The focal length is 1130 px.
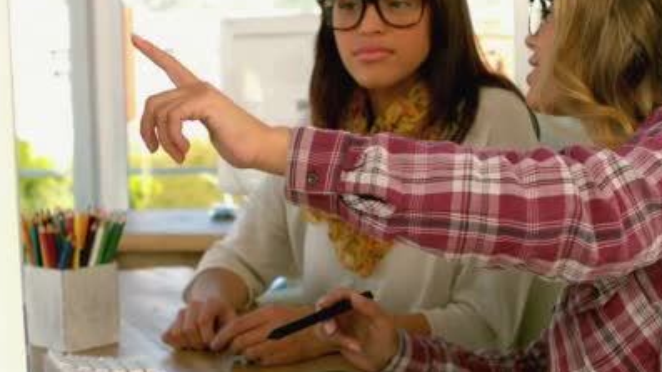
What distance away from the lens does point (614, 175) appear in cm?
95

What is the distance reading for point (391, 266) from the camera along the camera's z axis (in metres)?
1.70

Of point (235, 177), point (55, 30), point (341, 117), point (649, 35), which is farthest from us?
point (55, 30)

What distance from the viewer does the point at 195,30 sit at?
4160 mm

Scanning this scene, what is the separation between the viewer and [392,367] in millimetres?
1303

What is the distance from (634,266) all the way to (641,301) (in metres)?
0.15

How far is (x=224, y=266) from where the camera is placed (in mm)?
1806

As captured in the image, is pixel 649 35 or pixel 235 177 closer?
pixel 649 35

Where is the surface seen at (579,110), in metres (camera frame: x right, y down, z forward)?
(0.26, -0.08, 1.20)

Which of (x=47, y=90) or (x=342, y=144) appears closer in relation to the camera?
(x=342, y=144)

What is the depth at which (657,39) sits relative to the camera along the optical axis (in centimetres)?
116

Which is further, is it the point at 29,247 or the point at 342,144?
the point at 29,247

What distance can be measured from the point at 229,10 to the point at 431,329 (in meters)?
2.84

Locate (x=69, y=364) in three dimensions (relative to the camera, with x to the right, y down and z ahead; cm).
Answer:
(-31, 21, 135)

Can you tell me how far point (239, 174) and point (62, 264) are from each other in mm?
1263

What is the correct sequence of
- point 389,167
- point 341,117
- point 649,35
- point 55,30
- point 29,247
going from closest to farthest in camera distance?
point 389,167, point 649,35, point 29,247, point 341,117, point 55,30

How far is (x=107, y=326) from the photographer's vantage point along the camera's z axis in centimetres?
156

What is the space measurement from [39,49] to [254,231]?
8.01ft

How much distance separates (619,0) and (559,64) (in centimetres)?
9

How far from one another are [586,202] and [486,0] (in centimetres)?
302

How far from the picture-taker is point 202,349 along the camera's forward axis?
4.98 ft

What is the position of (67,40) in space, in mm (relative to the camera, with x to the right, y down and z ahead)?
(-943, -520, 4059)

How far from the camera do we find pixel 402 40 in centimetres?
171
